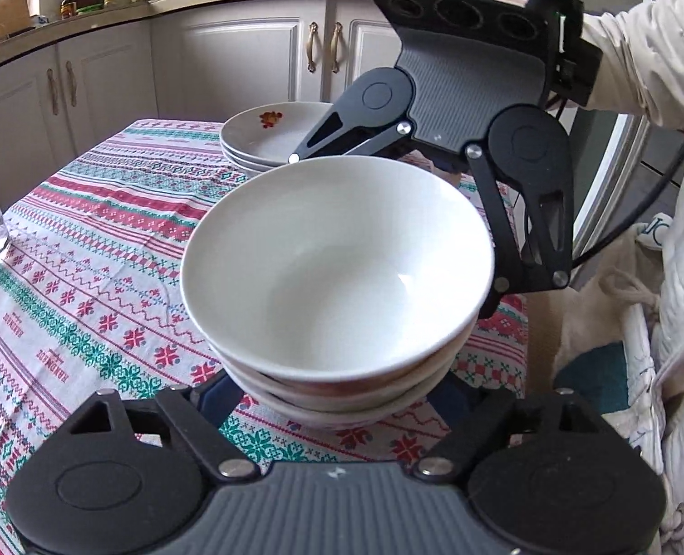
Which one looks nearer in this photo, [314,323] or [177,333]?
[314,323]

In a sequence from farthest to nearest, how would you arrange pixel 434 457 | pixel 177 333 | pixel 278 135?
pixel 278 135, pixel 177 333, pixel 434 457

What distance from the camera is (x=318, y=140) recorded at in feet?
0.547

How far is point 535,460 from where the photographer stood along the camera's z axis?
5.3 cm

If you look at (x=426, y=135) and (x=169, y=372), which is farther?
(x=169, y=372)

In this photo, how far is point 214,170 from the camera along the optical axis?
0.333 m

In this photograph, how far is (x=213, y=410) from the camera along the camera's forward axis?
0.102m

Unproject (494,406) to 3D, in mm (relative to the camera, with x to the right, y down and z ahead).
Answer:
(42, 35, 81)

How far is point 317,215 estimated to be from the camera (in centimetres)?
13.6

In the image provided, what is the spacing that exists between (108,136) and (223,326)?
111.1cm

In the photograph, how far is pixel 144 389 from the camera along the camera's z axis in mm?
156

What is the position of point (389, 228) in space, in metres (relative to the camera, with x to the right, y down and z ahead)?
(0.019, -0.020, 0.133)

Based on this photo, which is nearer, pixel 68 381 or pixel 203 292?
pixel 203 292

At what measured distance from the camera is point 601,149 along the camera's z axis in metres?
0.600

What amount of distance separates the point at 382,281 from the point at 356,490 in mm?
89

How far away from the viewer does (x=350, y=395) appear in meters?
0.083

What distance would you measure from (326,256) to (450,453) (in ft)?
0.304

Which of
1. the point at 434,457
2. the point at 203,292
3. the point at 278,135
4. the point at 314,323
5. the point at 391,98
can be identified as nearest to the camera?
the point at 434,457

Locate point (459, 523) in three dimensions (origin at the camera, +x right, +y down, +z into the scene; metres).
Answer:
(0.020, 0.040, 0.042)

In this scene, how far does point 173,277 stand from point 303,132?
245 mm

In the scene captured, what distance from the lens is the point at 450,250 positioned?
0.383 feet

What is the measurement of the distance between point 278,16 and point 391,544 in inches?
38.87

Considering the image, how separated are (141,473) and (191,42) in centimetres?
114.5
